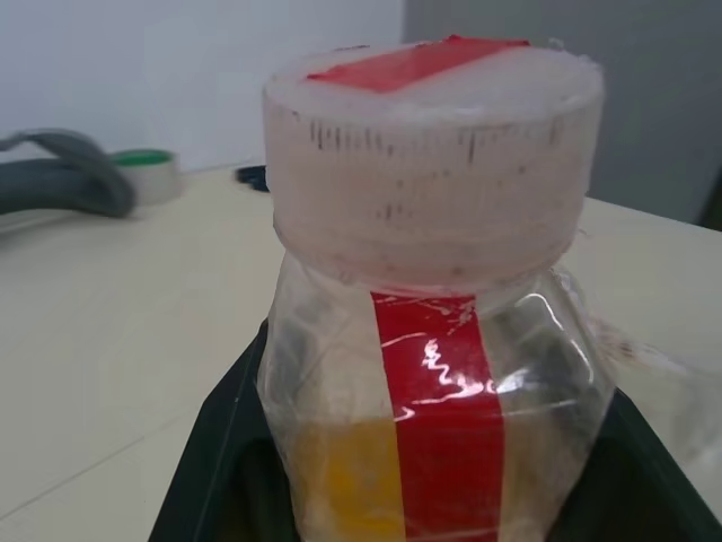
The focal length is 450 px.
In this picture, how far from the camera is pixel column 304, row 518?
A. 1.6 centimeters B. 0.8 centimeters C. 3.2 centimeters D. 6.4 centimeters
D.
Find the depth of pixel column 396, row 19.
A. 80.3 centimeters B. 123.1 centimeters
A.
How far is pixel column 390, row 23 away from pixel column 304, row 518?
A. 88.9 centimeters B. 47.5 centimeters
A.
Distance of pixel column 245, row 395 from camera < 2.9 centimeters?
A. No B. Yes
A.
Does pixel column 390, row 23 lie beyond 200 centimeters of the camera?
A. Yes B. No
B.
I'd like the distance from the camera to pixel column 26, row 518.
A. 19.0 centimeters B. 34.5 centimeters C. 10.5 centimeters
A.
